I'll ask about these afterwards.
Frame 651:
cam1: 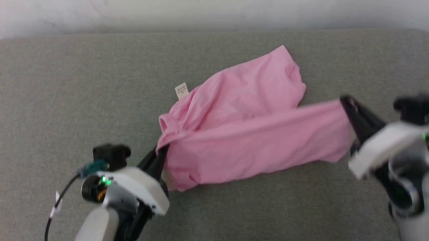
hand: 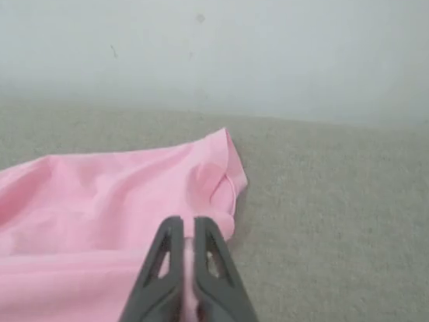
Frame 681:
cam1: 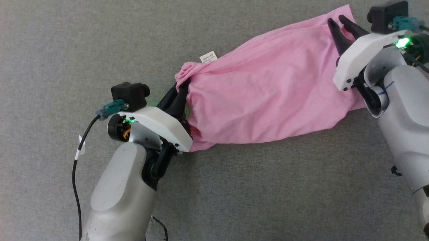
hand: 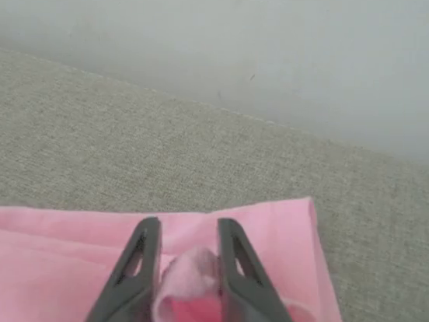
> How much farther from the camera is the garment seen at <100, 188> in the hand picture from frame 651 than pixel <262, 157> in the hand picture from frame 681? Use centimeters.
11.3 centimeters
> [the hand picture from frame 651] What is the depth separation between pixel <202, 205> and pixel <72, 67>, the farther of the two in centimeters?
26.8 centimeters
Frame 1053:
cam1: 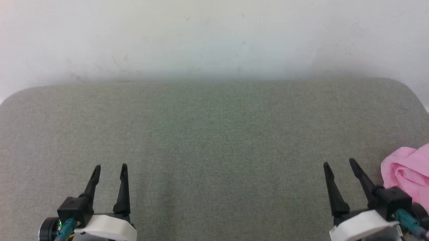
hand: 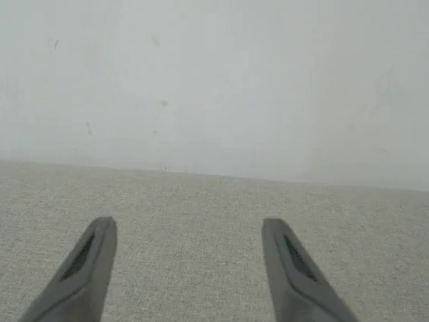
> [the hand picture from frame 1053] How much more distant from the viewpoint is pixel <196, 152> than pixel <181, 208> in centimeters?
21.7 centimeters
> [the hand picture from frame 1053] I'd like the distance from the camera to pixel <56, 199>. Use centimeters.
37.8 centimeters
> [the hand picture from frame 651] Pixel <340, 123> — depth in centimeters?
50.4 centimeters
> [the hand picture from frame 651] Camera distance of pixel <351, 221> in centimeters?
28.1 centimeters
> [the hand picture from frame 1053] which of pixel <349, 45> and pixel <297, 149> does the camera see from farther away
pixel <297, 149>
